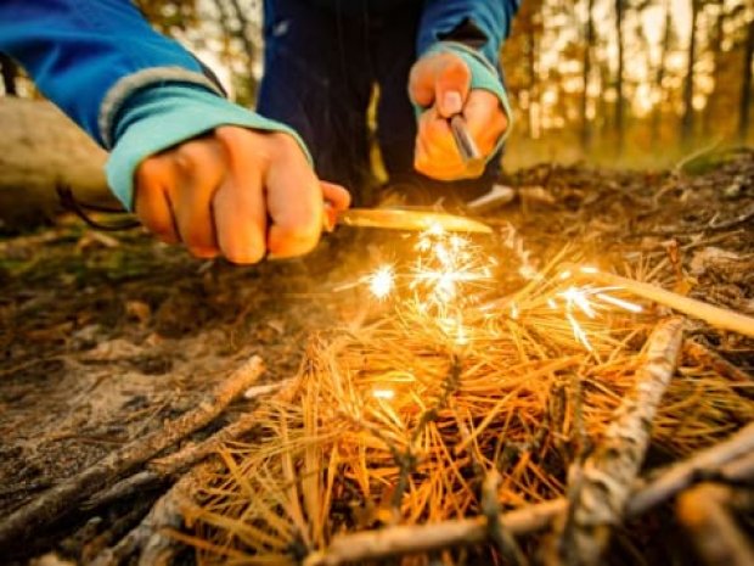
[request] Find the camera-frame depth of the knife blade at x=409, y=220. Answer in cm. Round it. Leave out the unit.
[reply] 30
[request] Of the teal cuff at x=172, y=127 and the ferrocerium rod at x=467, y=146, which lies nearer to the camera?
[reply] teal cuff
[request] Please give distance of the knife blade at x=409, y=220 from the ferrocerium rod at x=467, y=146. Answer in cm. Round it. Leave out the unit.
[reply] 7
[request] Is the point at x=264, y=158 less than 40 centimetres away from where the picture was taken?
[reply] yes
